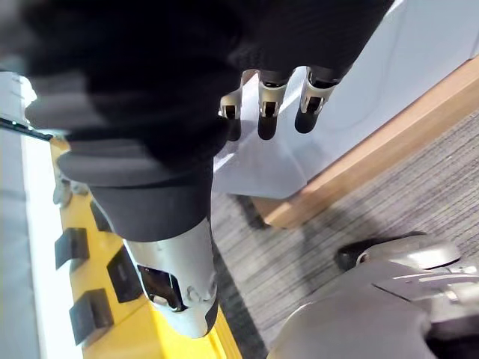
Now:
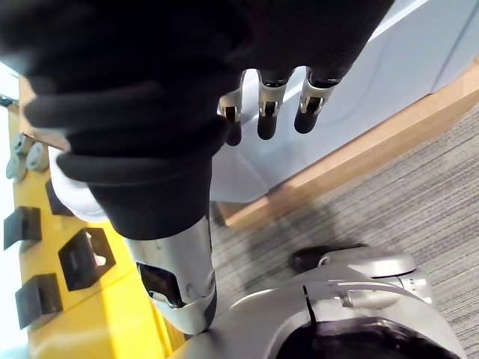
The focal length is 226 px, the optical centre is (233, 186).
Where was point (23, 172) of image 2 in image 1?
[68, 197]
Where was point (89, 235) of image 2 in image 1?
hidden
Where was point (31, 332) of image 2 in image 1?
[85, 348]
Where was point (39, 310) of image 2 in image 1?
[92, 325]
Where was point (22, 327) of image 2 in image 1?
[77, 343]
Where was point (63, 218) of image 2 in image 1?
[107, 234]
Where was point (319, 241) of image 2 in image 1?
[365, 235]
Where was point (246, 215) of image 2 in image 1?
[285, 212]
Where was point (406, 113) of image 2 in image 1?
[446, 83]
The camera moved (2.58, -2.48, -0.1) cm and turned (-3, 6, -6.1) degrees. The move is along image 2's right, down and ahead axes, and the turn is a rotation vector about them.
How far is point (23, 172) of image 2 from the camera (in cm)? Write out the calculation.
Match in image 1: (68, 197)
Lens distortion: small
Corrected for the turn = (68, 197) rotated by (3, -6, 6.1) degrees = (29, 165)
Parallax in y = 165 - 172 = -7 px, too small to triangulate
Estimated depth ~ 75.3 cm
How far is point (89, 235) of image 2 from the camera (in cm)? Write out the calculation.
Match in image 1: hidden, so can't triangulate
Estimated depth ~ 52.7 cm
